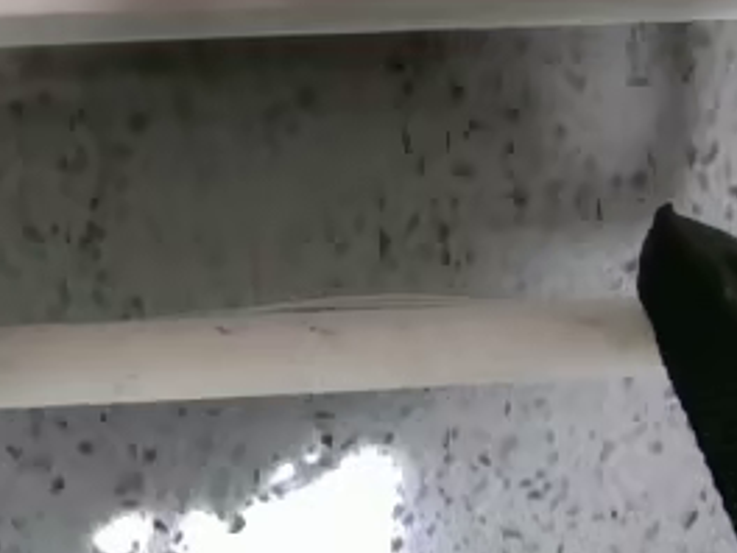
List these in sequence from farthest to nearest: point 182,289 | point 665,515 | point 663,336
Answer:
1. point 665,515
2. point 182,289
3. point 663,336

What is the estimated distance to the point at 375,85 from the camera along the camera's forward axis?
0.160 meters

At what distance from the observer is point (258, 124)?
0.157m

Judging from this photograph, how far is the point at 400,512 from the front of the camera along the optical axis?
0.561ft

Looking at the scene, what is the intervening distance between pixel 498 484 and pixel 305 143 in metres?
0.073

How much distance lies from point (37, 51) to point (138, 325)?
0.178ft

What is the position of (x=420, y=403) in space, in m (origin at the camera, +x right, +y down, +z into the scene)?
(0.009, 0.023, 0.169)

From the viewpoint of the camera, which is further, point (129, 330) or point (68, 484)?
point (68, 484)

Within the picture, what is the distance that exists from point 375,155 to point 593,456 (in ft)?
0.231

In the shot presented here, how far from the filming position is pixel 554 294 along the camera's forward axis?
0.562ft

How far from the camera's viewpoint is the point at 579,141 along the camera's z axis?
0.168 metres

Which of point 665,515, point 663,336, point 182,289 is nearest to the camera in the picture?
point 663,336

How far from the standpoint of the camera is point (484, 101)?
16.4 centimetres

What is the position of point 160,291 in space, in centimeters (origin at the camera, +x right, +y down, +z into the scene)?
(-3.7, 0.3, 15.7)

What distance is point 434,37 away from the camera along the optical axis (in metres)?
0.160

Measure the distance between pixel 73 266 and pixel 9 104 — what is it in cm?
3.0

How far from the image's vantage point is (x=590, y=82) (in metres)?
0.167

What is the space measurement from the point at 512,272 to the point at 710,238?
56 millimetres

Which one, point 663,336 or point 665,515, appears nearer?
point 663,336

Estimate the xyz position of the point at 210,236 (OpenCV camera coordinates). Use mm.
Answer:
(-28, -7, 158)

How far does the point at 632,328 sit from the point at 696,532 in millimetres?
67

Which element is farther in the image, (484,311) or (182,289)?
(182,289)

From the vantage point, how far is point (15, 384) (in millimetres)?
123
